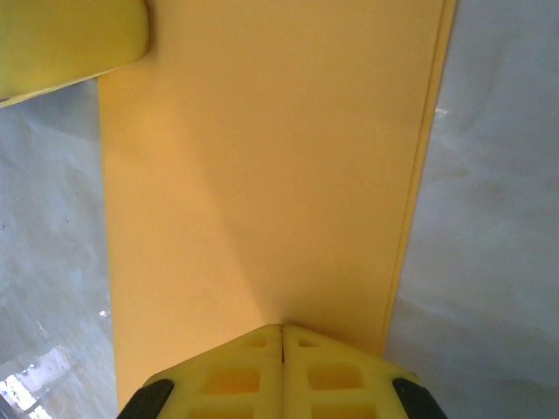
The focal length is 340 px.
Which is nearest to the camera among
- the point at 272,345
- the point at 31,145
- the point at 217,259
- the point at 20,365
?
the point at 272,345

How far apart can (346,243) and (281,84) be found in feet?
0.123

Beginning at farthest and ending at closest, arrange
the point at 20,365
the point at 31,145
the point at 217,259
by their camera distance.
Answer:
the point at 20,365 → the point at 31,145 → the point at 217,259

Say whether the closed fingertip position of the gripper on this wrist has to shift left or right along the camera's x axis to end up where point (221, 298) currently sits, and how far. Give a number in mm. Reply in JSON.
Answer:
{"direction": "left", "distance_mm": 18}

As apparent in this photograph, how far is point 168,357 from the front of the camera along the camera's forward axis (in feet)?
0.417

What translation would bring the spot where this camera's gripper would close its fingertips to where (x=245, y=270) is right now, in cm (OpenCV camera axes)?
(-1.0, -2.0, 0.1)

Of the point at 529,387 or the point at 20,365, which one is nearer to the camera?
the point at 529,387

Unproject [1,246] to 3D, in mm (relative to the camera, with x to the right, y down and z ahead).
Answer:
(-155, 19, 190)

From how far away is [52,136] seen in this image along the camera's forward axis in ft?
0.427

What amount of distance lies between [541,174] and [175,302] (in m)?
0.105

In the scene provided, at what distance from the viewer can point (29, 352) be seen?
212mm

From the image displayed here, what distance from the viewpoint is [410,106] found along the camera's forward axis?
6.2 centimetres

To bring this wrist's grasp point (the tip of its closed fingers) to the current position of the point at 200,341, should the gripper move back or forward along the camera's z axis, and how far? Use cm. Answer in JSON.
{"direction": "forward", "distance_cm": 2.0}

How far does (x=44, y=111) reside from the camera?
128 mm

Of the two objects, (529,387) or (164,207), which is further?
(164,207)

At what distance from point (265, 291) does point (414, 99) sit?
5.9 centimetres

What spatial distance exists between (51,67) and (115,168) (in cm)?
4.7

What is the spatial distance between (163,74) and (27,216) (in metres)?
0.119

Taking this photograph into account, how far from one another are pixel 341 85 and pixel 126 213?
85mm

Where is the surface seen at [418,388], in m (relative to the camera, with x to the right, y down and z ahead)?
(0.025, 0.031, 0.061)

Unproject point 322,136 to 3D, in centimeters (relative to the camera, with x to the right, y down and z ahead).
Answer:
(0.9, -1.6, 7.2)

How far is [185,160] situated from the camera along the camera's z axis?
0.313 feet

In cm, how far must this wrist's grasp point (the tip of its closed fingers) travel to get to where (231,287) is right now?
2.1

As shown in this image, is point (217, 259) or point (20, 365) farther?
point (20, 365)

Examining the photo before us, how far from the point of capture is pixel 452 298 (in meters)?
0.067

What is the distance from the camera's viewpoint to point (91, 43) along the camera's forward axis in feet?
0.247

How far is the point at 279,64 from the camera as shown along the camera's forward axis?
7.3 centimetres
